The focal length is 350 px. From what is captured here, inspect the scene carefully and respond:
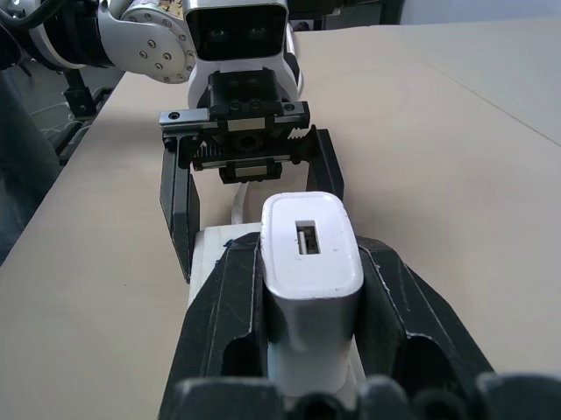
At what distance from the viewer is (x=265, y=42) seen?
0.541 ft

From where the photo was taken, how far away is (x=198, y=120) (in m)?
0.16

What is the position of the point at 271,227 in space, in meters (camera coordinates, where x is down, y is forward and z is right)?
(0.005, 0.086, -0.001)

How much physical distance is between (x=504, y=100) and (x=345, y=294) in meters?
0.37

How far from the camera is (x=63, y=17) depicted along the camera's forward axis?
23.3cm

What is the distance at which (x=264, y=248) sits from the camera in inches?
3.16

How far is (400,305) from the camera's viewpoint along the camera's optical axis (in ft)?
0.21

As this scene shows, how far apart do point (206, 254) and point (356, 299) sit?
0.214 ft

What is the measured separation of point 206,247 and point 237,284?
6.3cm

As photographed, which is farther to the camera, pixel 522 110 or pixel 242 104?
pixel 522 110

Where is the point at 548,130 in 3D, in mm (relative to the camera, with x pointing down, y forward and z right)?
(-66, 291, 230)

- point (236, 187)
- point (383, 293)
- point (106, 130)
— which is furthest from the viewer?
point (106, 130)

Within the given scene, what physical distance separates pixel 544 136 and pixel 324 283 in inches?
12.17

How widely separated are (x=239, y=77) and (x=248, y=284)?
0.14m

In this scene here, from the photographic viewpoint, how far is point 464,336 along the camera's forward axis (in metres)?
0.06

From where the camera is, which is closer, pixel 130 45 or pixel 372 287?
pixel 372 287

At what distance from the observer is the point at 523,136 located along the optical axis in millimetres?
283

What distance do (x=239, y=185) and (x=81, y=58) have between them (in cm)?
15.4

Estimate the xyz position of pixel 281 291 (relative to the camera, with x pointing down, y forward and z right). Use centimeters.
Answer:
(1.7, 7.0, 0.1)

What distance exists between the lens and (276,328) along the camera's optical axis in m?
0.08

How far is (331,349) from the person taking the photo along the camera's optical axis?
8.1cm

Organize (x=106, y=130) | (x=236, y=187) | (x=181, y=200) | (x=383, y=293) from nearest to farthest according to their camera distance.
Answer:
1. (x=383, y=293)
2. (x=181, y=200)
3. (x=236, y=187)
4. (x=106, y=130)

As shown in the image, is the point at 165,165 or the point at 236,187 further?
the point at 236,187
